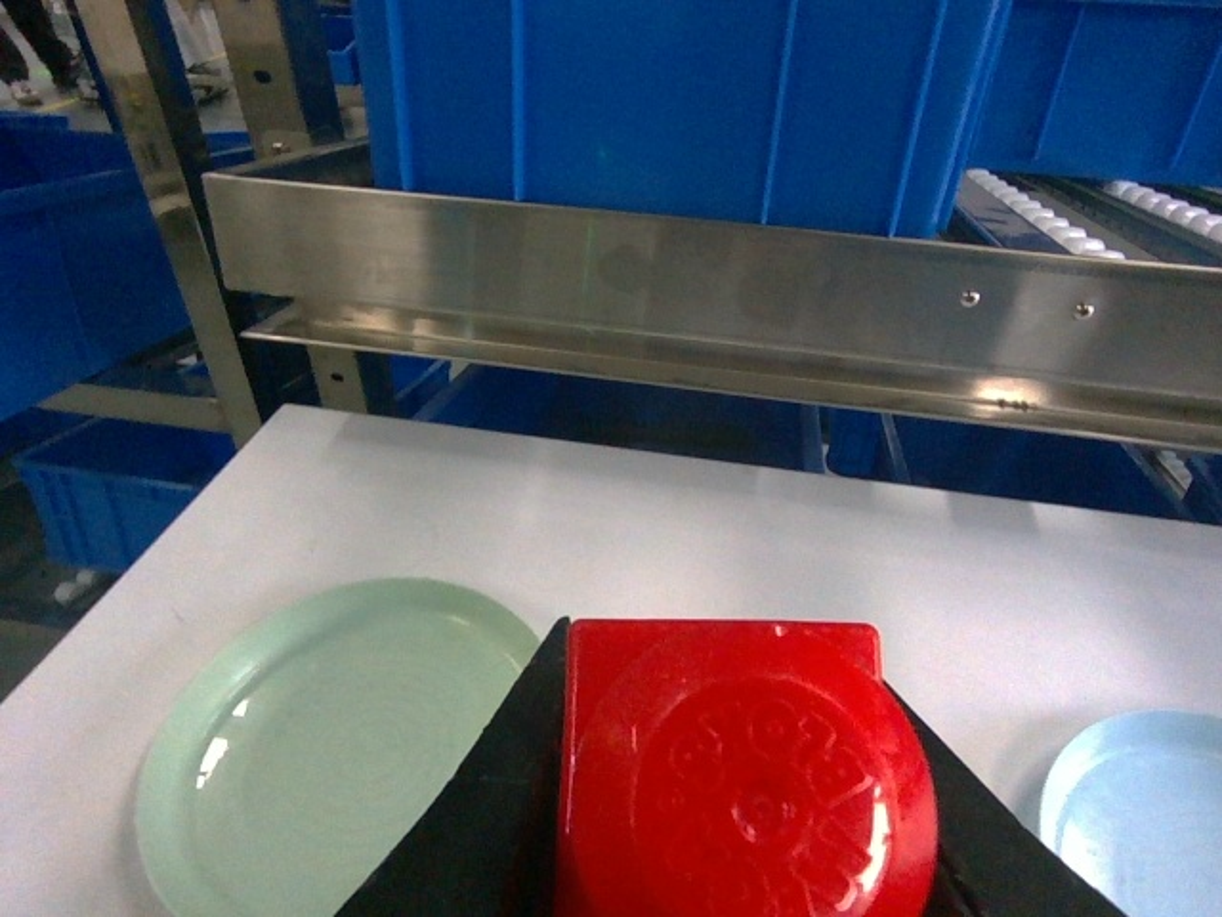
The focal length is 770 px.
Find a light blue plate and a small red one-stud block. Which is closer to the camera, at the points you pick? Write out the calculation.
Light blue plate: pixel (1146, 814), depth: about 34.0 cm
Small red one-stud block: pixel (736, 757), depth: about 6.4 cm
Compare the depths: 6.4 < 34.0
Closer: small red one-stud block
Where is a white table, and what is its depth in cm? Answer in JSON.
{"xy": [631, 514], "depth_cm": 48.9}
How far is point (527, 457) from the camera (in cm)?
53.4
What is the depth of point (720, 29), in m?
0.363
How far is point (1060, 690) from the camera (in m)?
0.396
